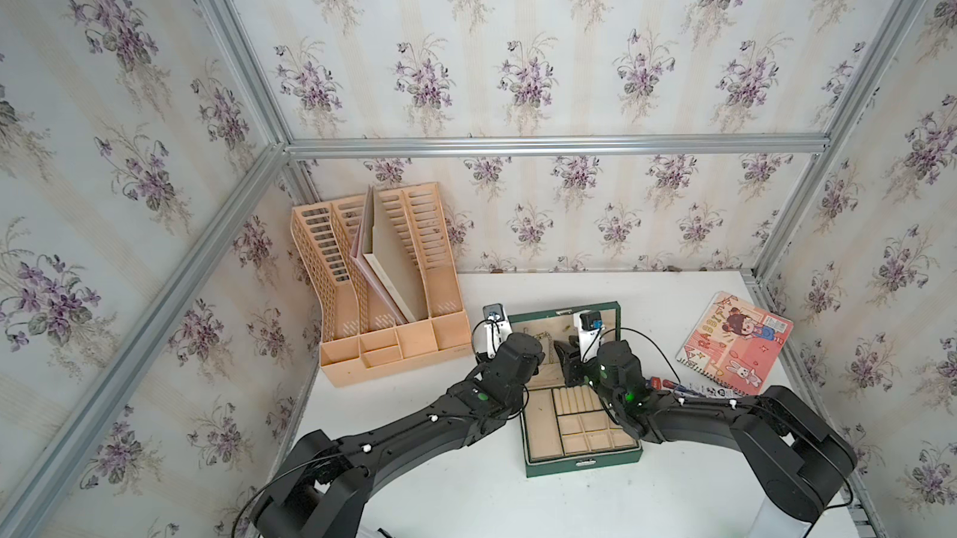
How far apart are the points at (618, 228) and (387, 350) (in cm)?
66.6
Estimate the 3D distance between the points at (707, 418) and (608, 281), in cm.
69.2
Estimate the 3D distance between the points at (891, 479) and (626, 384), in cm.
58.2
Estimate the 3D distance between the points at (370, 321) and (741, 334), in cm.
93.5
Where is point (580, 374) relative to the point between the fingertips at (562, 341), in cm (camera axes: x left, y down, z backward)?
-2.9, 5.6, 8.8
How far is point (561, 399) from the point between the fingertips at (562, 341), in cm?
12.5
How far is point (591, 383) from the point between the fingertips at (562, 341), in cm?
14.2
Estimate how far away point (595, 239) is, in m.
1.192
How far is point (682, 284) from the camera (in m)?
1.238
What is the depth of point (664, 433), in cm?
65.9
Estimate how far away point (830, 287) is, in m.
1.017
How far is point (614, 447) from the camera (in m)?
0.857
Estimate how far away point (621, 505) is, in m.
0.839
